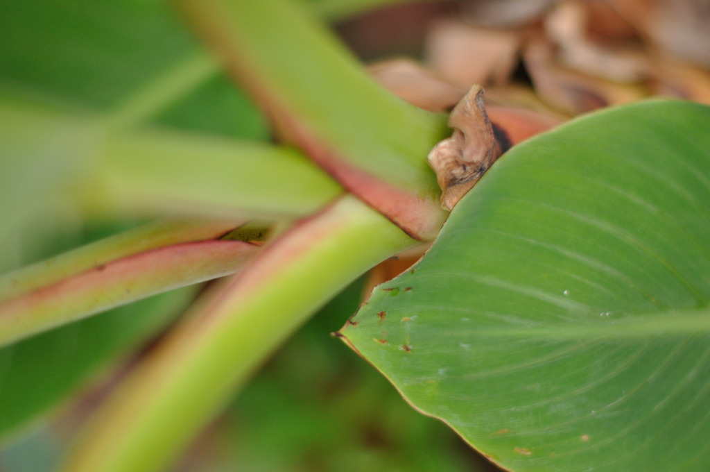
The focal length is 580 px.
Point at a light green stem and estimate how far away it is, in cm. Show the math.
Pixel: (204, 176)
Edges: (91, 170), (341, 189)
Apparent size = sqrt((341 - 91)^2 + (189 - 170)^2) = 251 px
Real size: about 7.4 cm
Depth = focal length * real size / apparent size = 580 * 7.4 / 251 = 17.1 cm
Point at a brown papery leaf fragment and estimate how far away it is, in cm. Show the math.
Pixel: (464, 149)
Edges: (447, 207), (481, 88)
Apparent size = sqrt((481 - 447)^2 + (207 - 88)^2) = 124 px
Real size: about 4.1 cm
Depth = focal length * real size / apparent size = 580 * 4.1 / 124 = 19.2 cm
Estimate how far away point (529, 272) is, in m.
0.178
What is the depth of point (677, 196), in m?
0.188
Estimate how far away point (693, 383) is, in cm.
18.8
